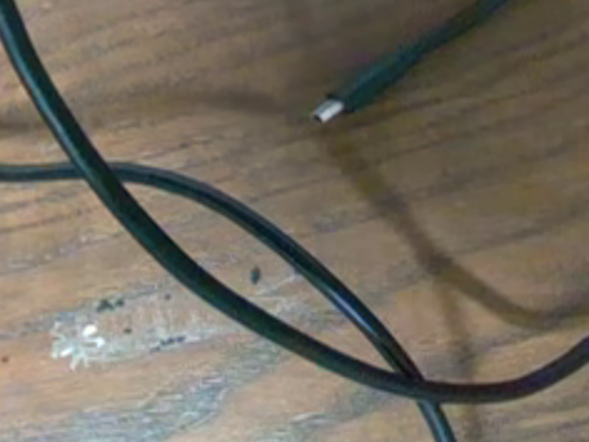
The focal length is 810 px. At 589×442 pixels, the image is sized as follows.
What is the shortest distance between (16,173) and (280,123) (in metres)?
0.08

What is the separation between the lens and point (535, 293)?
217mm

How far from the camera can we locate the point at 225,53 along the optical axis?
0.23m

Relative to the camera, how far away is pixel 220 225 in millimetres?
225

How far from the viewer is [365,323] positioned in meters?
0.21

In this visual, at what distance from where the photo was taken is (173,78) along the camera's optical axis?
23.1 centimetres

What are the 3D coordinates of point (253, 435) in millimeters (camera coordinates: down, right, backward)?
(58, -11, -218)

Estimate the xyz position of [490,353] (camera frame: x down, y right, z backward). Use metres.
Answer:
(0.035, 0.052, -0.216)

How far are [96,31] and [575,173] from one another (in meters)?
0.14

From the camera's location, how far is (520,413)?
0.21 metres

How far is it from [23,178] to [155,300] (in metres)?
0.05

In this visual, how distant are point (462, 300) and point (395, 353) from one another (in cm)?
2.3

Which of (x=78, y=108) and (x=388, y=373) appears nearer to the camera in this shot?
(x=388, y=373)

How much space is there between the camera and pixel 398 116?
225 mm

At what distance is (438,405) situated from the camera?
21.2 cm

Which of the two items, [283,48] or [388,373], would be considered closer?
[388,373]
